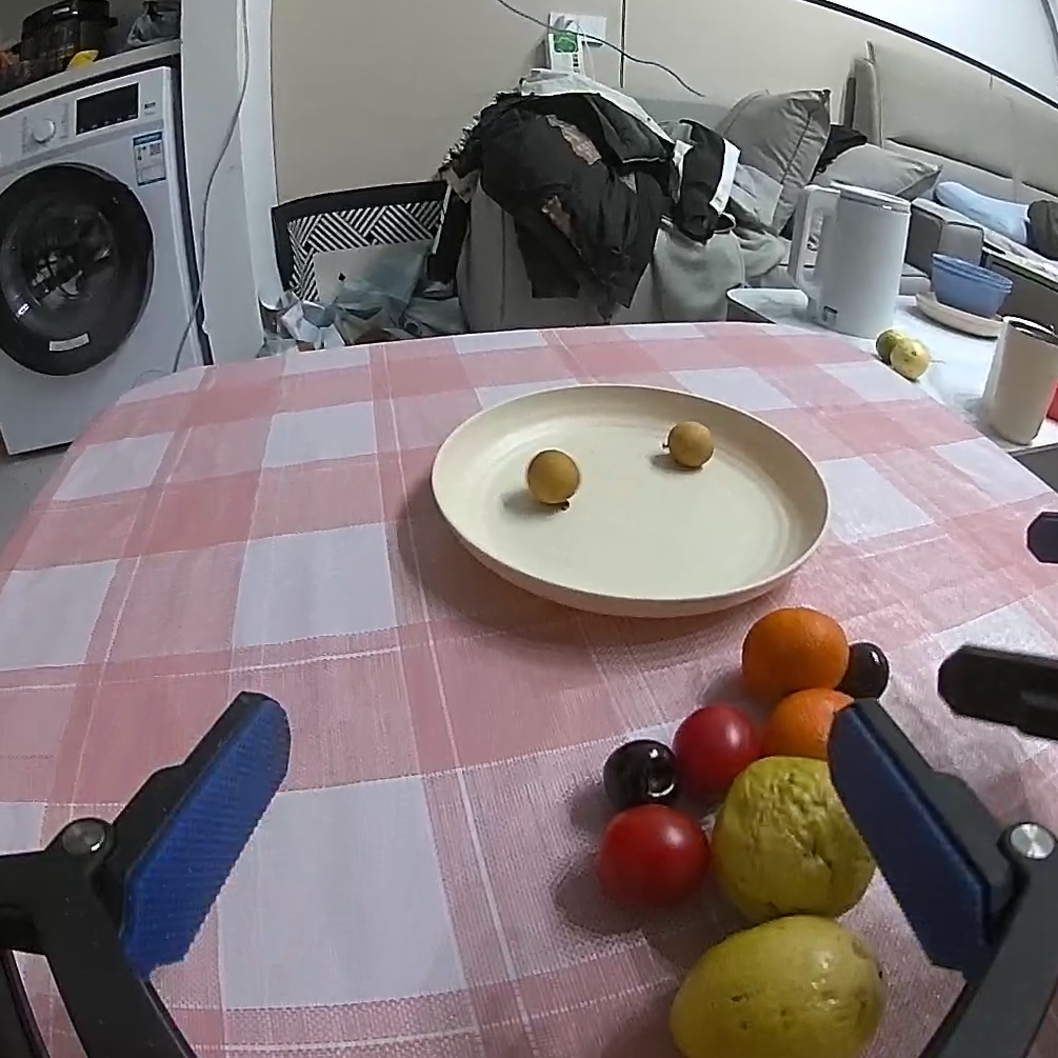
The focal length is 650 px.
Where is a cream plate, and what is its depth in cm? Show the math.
Location: (654, 538)
Edge pixels: (433, 472), (824, 528)
Size in pixels = sqrt((824 - 433)**2 + (528 - 472)**2) = 395 px
True size ~ 19.5 cm
Depth = focal length * true size / size in pixels = 650 * 19.5 / 395 = 32.1 cm
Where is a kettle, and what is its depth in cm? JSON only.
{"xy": [846, 234], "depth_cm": 82.5}
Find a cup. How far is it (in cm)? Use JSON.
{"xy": [1027, 366], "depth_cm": 58.1}
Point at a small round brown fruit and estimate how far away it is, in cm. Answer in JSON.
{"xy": [689, 442], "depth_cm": 35.6}
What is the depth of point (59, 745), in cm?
18.9
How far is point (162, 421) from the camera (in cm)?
41.5
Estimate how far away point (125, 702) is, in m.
0.213
